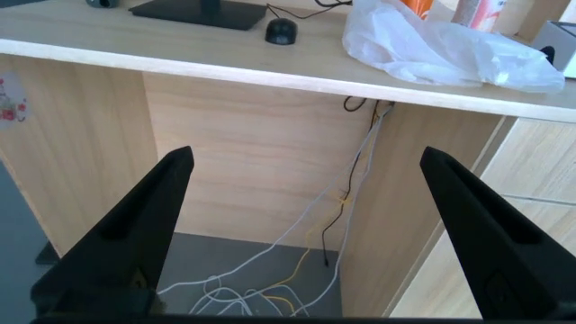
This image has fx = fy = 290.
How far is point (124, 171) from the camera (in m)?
0.813
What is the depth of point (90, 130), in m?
0.654
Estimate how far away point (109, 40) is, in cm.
39.1
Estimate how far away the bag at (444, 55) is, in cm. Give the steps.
Real size ≈ 28.0 cm
Endpoints: (346, 22), (555, 92)
Size in the image = √((555 - 346)² + (92 - 22)²) = 220 px
Distance = focal length × real size / size in the image = 290 × 28.0 / 220 = 36.9 cm
